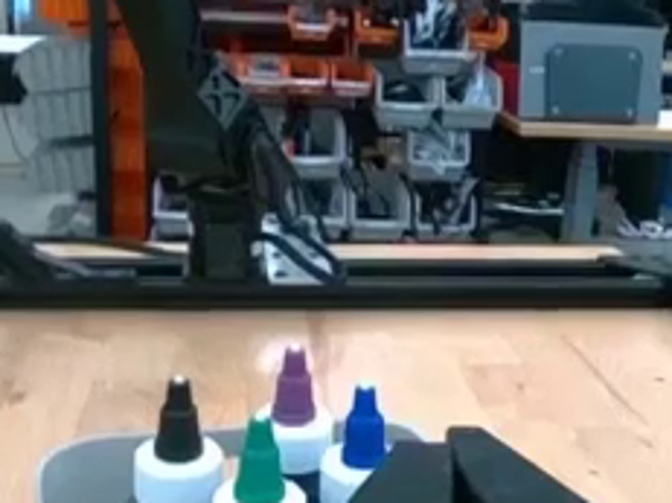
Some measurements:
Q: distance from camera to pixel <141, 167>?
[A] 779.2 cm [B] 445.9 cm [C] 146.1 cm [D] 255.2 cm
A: D
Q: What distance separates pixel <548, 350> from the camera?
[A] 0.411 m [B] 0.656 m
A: B
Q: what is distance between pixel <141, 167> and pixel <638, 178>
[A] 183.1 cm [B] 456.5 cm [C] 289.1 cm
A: A
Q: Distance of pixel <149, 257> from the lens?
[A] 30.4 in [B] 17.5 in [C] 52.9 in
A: A
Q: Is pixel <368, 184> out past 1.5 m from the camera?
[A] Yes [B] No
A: A
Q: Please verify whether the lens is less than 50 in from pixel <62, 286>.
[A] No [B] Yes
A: B
